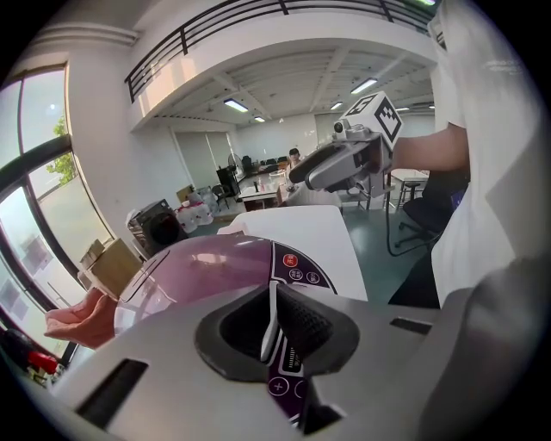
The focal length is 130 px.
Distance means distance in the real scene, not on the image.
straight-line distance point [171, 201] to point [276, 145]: 479 cm
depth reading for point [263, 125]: 492 cm
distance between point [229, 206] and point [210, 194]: 72 cm
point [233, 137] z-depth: 519 cm
